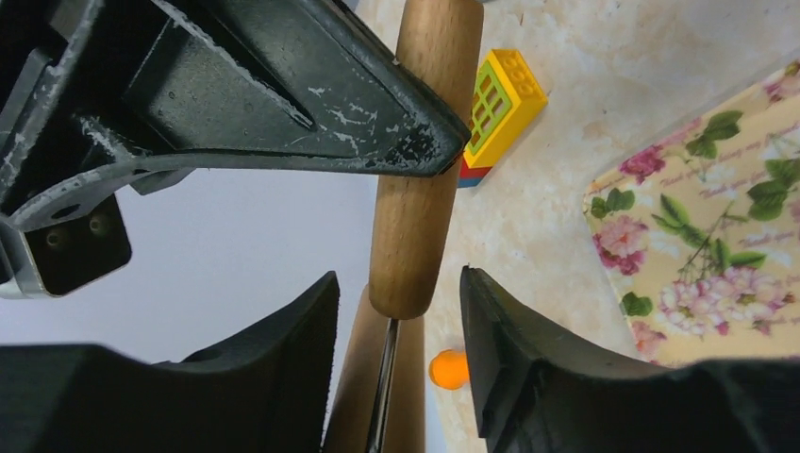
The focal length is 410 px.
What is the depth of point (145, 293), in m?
0.565
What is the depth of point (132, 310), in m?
0.552
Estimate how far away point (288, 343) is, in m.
0.081
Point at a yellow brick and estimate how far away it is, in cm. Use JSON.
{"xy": [500, 99], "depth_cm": 36.1}
